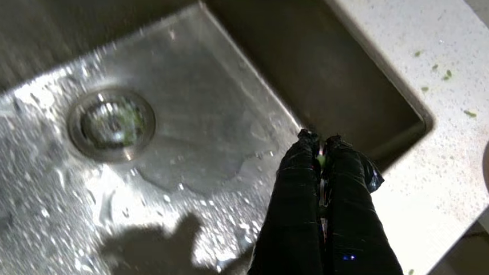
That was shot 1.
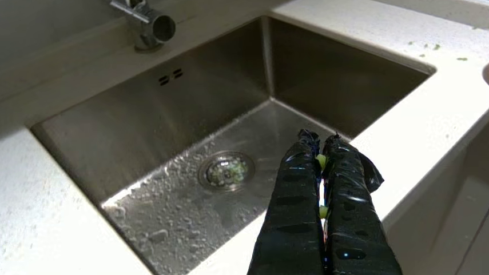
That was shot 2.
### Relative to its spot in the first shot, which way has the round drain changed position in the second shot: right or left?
Right.

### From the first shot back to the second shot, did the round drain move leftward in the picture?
No.

